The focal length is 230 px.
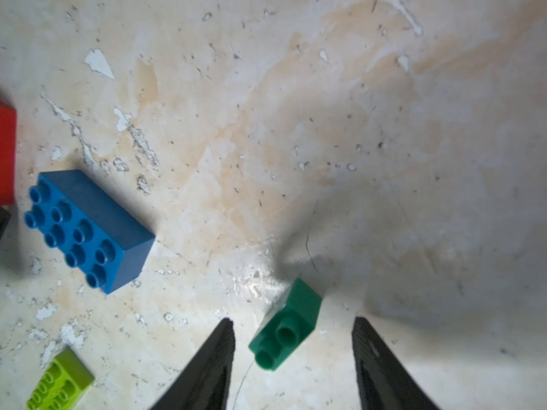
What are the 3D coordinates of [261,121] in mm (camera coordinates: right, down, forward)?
(-5, -34, 100)

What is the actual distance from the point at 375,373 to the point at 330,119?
8.5 centimetres

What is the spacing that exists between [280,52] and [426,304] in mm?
114

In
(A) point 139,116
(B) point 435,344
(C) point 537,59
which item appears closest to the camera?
(C) point 537,59

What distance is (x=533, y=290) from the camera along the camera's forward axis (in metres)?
0.079

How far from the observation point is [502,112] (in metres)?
0.072

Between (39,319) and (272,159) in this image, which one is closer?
(272,159)

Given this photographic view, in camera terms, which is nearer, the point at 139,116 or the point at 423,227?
the point at 423,227

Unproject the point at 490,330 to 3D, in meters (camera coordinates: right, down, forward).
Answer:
(0.085, 0.046, 0.086)

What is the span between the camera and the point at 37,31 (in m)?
0.135

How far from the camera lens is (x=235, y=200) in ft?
0.371

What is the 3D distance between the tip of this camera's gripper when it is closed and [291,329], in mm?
5

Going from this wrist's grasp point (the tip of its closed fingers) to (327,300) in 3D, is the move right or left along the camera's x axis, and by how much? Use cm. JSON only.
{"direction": "right", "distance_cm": 1.9}

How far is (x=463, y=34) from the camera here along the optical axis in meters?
0.071

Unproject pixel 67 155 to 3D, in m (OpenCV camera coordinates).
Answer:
(-0.125, -0.028, 0.147)

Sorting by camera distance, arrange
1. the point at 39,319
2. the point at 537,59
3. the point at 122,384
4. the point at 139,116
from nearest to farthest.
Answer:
the point at 537,59
the point at 139,116
the point at 122,384
the point at 39,319

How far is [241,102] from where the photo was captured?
102mm

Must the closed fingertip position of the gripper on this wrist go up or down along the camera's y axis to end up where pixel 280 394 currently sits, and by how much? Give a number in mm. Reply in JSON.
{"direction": "down", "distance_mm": 49}

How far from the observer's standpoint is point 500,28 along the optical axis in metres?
0.068

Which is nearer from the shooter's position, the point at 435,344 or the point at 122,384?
the point at 435,344

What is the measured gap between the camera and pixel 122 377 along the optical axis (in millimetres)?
175

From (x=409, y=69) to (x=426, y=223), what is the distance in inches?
2.12

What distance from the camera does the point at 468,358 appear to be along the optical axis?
3.58 inches

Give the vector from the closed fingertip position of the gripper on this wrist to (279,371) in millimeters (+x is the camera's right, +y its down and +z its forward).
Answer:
(-3, 35, 30)

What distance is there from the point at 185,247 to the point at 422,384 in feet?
0.425

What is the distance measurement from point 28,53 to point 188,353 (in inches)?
7.15

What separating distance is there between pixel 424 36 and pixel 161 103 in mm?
115
